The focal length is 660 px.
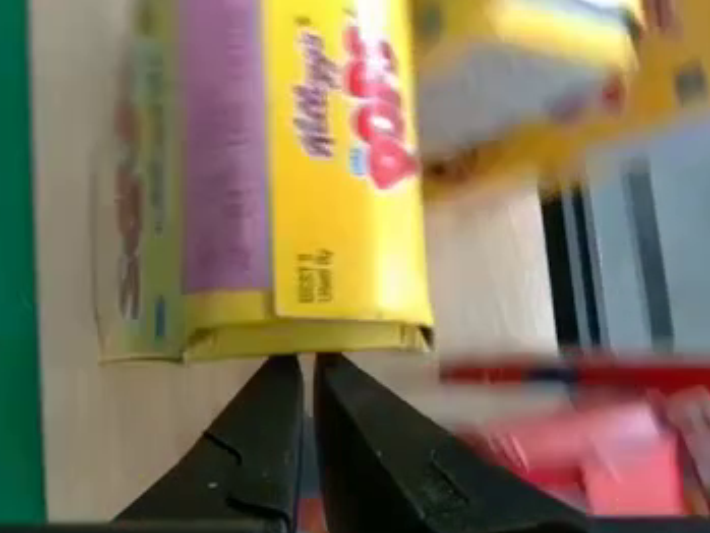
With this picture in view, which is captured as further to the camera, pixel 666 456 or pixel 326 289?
pixel 666 456

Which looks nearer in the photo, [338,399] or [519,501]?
[519,501]

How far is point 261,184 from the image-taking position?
9.5 centimetres

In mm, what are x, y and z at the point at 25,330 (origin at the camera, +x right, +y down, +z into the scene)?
(-117, 23, 221)

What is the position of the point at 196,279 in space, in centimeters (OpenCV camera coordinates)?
(-2.4, 0.2, 9.5)

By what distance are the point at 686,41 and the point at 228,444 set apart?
150mm

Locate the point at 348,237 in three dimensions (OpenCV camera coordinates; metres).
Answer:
(-0.001, -0.004, 0.098)

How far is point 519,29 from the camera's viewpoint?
0.123 m

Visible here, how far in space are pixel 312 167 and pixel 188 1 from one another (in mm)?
33

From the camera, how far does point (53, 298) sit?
0.618ft

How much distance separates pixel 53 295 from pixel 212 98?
11.9 centimetres

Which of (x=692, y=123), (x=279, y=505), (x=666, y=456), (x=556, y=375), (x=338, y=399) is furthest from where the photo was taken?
(x=556, y=375)

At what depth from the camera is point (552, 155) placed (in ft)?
0.663

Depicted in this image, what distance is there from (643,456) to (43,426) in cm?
15.5

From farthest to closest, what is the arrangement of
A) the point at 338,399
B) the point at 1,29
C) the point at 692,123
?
1. the point at 1,29
2. the point at 692,123
3. the point at 338,399

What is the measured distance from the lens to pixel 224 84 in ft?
0.319

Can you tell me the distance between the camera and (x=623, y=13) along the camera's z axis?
5.19 inches

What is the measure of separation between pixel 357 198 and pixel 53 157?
0.135 m

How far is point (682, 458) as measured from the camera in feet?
0.551

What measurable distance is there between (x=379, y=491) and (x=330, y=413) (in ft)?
0.063

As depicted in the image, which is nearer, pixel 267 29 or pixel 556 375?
pixel 267 29

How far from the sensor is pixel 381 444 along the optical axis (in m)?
0.074

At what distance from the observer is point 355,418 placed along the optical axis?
8.0 cm
